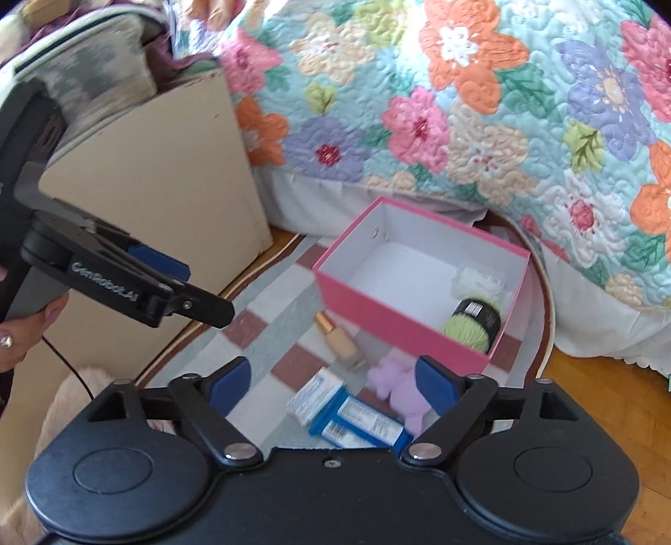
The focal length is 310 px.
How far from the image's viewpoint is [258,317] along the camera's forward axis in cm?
54.8

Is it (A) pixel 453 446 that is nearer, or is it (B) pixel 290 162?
(A) pixel 453 446

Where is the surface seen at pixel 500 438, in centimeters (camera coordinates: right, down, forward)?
(3.7, 3.3, 5.7)

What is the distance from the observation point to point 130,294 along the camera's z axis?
12.0 cm

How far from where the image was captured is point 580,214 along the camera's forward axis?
301mm

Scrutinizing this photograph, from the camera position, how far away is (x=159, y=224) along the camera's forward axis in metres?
0.425

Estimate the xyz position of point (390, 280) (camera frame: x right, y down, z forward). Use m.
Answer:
(0.102, -0.018, 0.557)

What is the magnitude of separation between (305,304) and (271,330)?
78 millimetres

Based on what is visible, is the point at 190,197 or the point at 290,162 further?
the point at 290,162

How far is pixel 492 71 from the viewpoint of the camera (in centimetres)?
27.1

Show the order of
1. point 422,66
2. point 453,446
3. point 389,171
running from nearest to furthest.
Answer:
point 453,446, point 422,66, point 389,171

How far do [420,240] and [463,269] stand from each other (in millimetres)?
97

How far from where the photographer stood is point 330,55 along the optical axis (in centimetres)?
43.4

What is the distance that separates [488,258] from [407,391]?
0.859 ft

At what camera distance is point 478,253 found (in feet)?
1.597

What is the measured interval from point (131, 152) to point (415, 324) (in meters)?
0.452

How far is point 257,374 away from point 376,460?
450mm

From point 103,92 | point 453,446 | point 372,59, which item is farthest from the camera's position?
point 372,59

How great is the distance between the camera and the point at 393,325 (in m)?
0.428

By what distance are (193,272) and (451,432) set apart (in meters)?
0.539

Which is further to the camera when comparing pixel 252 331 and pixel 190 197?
pixel 252 331

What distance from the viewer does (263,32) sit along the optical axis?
1.398 ft

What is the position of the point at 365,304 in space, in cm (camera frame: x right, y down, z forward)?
(4.5, 2.0, 43.4)
